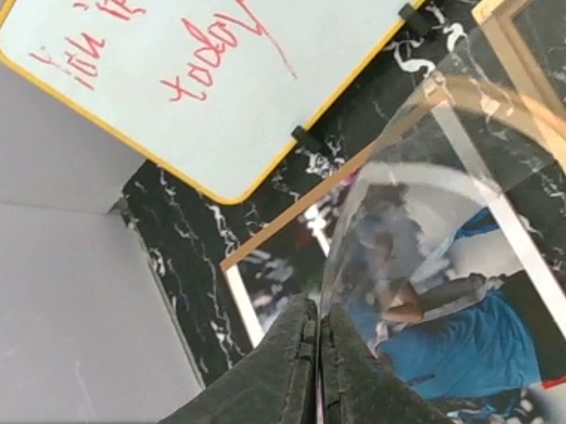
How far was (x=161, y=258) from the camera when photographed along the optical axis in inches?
30.73

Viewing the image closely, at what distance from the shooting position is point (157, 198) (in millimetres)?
798

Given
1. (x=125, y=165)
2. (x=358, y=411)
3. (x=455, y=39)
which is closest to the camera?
(x=358, y=411)

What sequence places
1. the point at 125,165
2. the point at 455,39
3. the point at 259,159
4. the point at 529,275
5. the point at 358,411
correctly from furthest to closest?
1. the point at 125,165
2. the point at 259,159
3. the point at 455,39
4. the point at 529,275
5. the point at 358,411

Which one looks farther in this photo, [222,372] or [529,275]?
[222,372]

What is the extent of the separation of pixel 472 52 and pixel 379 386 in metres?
0.513

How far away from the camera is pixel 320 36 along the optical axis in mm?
583

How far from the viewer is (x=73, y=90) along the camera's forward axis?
0.611 m

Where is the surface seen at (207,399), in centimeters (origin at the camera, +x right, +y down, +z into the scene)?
(-1.0, 2.5, 8.7)

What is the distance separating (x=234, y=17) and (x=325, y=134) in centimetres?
14.4

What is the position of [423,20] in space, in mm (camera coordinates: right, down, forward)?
(126, -170, 568)

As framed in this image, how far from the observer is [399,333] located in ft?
1.851

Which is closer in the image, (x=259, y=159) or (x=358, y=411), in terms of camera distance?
(x=358, y=411)

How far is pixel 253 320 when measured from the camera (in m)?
0.670

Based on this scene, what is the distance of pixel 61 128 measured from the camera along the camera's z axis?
28.71 inches

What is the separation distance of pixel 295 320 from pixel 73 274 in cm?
69.1

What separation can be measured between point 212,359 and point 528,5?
473 millimetres

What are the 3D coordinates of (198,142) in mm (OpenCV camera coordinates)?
(-81, -68, 642)

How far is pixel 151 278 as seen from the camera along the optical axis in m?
0.810

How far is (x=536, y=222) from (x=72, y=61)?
1.404 ft

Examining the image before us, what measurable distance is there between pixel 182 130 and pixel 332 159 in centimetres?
14.9

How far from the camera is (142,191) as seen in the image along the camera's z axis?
0.817m
